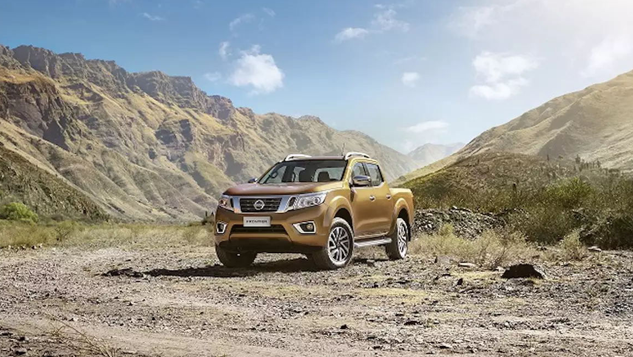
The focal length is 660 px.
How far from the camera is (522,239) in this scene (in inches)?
711

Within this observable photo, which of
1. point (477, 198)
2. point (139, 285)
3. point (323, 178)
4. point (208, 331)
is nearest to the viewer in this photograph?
point (208, 331)

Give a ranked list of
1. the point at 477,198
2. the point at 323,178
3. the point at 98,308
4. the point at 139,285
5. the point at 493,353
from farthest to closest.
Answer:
the point at 477,198, the point at 323,178, the point at 139,285, the point at 98,308, the point at 493,353

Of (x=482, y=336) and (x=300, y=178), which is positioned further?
(x=300, y=178)

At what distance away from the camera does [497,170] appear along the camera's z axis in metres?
64.2

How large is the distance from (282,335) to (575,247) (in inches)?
416

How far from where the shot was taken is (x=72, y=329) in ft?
19.5

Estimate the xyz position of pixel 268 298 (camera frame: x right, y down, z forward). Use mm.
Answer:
(-612, 1543, 8521)

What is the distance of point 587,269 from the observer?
38.5 feet

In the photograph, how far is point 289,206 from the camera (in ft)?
36.6

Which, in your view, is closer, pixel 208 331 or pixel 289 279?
pixel 208 331

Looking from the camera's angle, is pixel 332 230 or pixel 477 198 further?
pixel 477 198

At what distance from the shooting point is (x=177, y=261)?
15021 mm

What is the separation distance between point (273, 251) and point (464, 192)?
71.1 ft

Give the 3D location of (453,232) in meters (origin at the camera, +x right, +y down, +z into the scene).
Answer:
(4.49, 1.79, 21.72)

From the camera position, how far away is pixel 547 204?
79.0ft

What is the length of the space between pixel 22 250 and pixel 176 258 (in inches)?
245

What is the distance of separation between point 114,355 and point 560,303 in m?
5.26

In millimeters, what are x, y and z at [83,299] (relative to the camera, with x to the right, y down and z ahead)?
(-2873, 1493, 8178)

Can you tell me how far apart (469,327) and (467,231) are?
16.8 meters

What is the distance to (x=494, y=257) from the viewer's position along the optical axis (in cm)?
1453

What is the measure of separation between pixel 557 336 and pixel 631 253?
1154 cm

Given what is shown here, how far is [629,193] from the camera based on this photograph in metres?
21.8
